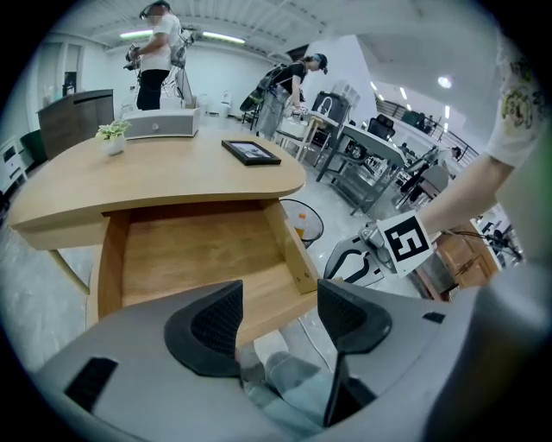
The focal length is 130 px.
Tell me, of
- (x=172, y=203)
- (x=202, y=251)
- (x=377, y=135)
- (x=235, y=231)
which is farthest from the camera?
(x=377, y=135)

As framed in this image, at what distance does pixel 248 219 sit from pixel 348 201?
1577 millimetres

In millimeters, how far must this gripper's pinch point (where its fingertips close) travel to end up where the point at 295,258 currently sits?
146

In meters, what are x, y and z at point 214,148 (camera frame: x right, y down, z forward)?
(-0.173, -0.187, 0.304)

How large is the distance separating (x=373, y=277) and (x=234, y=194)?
10.87 inches

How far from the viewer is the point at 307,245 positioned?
0.489m

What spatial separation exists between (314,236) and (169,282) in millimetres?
509

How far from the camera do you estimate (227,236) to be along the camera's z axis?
264 millimetres

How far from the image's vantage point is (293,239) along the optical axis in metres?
0.251

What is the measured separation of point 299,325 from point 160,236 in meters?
0.578

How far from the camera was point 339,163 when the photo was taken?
2.097m

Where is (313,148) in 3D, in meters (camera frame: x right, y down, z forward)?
(0.606, -1.235, 2.067)

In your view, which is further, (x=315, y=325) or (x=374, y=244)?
(x=315, y=325)

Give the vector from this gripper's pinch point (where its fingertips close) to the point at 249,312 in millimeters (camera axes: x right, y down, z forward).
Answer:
(-59, 111, 87)

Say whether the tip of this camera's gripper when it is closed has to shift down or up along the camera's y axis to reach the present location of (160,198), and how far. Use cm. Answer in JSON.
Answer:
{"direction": "up", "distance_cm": 8.2}

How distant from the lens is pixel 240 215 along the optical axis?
30.6 centimetres

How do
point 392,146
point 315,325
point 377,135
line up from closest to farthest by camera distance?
point 315,325 < point 392,146 < point 377,135

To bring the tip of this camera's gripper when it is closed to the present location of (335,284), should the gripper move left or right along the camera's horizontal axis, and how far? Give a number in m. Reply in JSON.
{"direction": "right", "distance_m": 0.030}

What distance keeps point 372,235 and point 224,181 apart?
257mm

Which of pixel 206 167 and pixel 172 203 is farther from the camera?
pixel 206 167

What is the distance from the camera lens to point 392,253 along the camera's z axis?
150mm

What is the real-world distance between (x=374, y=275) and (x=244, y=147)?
1.433 feet

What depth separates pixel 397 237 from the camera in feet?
0.481

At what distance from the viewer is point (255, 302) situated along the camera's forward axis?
21.0cm

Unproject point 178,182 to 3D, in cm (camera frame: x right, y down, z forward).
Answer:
(-16.0, -5.8, 17.5)

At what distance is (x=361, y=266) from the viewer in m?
0.794

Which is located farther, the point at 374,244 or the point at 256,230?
the point at 256,230
